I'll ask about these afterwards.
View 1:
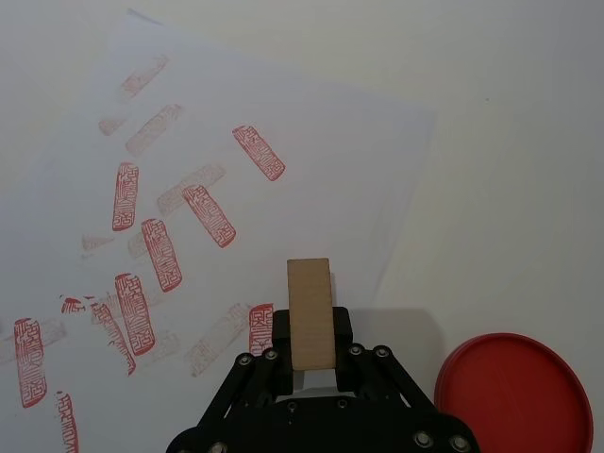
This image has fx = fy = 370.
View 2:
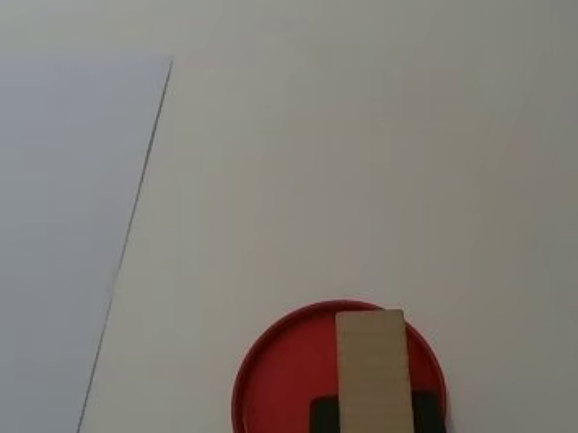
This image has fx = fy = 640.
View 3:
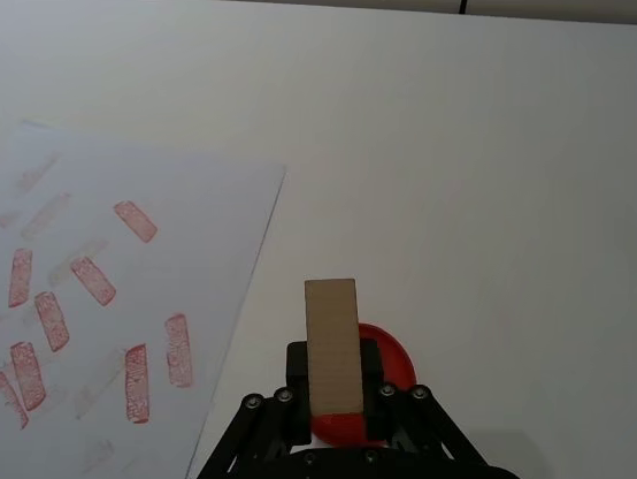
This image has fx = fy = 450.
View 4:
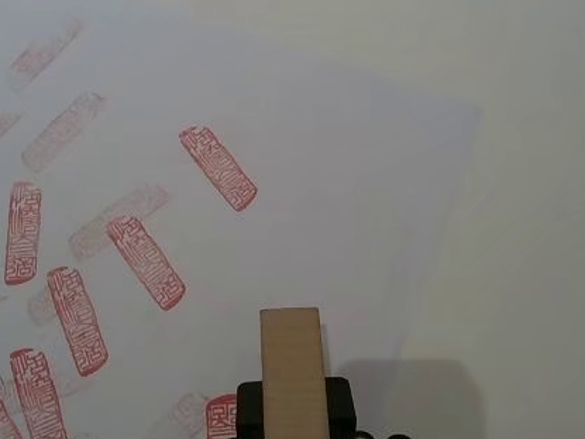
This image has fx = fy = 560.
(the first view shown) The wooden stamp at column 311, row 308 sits 154 millimetres from the camera.
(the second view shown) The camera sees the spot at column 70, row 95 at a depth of 273 millimetres.
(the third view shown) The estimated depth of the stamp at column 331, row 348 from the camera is 157 millimetres.
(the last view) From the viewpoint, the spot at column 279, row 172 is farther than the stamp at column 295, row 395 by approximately 71 millimetres.
